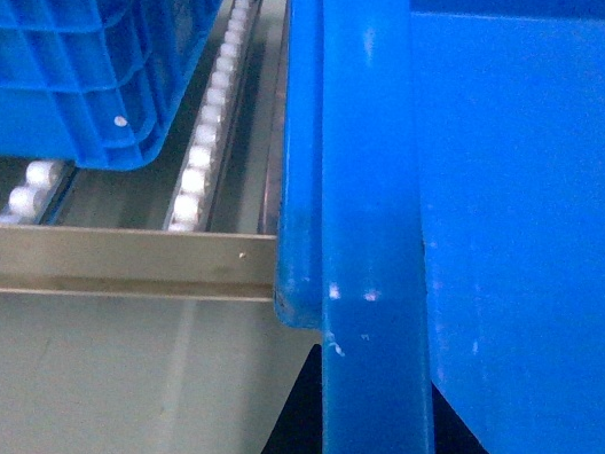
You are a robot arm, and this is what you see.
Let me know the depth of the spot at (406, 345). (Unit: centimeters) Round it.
Approx. 7 cm.
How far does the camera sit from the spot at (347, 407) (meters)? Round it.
Approx. 0.06 m.
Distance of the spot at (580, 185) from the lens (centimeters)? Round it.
Approx. 25 cm.
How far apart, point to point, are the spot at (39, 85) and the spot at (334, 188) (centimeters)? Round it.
Approx. 39 cm.
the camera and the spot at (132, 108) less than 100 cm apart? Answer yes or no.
Yes.
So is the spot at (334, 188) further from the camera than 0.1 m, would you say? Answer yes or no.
No.
